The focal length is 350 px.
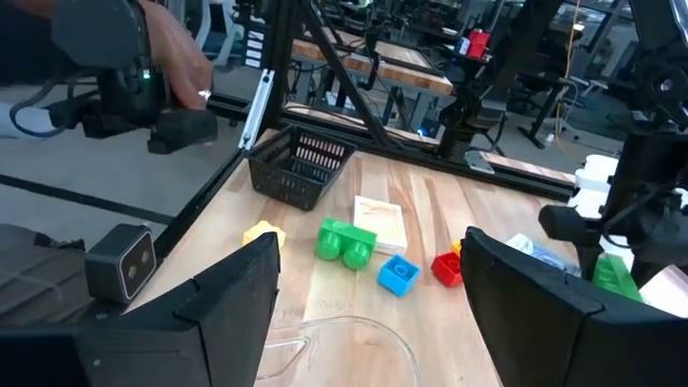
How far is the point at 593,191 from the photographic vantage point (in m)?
0.540

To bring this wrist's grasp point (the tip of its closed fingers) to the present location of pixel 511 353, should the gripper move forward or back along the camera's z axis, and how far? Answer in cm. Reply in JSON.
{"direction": "back", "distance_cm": 3.0}

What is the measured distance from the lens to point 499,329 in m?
0.083

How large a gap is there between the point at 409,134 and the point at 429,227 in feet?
1.062

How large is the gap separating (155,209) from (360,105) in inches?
56.60

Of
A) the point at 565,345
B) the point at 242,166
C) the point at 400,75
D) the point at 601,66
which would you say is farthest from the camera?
the point at 601,66

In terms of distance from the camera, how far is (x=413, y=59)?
1.902 metres

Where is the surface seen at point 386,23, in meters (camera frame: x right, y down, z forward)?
(0.208, -0.775, 1.618)

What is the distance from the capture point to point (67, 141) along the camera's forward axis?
2.022 metres

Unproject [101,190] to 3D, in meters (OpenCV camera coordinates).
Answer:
(-1.191, 0.006, 1.715)

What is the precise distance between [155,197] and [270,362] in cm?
174.0

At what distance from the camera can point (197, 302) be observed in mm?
63

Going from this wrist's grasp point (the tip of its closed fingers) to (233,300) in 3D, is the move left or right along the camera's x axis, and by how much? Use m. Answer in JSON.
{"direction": "left", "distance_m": 0.032}

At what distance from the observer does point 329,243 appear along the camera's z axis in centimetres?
37.8

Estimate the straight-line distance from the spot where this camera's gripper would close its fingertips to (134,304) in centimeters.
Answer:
26.0

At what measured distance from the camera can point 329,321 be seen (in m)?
0.317

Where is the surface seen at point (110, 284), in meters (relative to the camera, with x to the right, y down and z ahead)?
(-0.173, 0.071, 0.258)

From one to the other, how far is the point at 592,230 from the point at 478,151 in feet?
1.190

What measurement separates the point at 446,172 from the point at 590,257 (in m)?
0.296

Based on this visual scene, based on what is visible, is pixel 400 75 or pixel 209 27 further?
pixel 209 27

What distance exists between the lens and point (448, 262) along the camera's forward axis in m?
0.402

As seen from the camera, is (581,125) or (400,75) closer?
(400,75)

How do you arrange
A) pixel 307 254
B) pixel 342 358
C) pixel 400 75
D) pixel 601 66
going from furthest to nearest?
pixel 601 66, pixel 400 75, pixel 307 254, pixel 342 358

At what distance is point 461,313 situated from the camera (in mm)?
366

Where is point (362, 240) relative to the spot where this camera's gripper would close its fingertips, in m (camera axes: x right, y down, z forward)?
(0.012, 0.037, 0.275)

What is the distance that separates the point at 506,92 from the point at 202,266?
0.537 m

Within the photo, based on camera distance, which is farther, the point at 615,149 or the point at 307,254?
the point at 615,149
